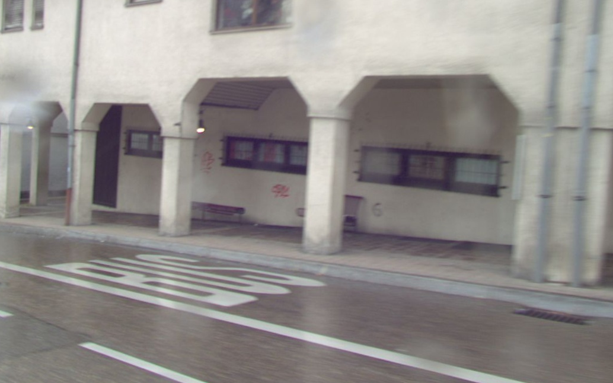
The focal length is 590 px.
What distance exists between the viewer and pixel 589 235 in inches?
299

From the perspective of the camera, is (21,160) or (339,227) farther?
(21,160)

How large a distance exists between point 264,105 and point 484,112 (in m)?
5.23

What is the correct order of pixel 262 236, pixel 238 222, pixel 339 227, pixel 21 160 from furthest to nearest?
1. pixel 21 160
2. pixel 238 222
3. pixel 262 236
4. pixel 339 227

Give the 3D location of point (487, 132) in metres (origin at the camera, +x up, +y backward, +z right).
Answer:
(1.07, -11.27, 3.33)

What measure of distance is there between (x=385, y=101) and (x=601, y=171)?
213 inches

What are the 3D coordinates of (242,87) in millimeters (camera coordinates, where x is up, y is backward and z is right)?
(2268, -13121, -1455)

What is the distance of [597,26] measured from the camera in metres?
7.40

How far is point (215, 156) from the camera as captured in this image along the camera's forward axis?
49.8 feet

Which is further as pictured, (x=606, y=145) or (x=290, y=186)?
(x=290, y=186)

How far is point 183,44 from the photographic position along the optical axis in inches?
454

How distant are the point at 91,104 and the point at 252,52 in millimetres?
4914

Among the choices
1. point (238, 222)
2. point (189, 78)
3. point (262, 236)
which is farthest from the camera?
point (238, 222)

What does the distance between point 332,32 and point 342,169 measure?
7.18ft

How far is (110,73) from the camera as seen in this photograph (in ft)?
42.3

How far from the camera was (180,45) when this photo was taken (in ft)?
38.0

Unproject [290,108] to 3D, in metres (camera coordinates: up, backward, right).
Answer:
(1.89, -13.80, -0.40)

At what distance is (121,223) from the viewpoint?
14.9 metres

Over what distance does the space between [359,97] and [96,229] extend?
301 inches

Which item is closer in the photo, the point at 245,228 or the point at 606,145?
the point at 606,145

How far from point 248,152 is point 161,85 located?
3.41m

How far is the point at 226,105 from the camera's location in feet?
43.7

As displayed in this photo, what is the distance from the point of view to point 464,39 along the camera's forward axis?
27.4 ft
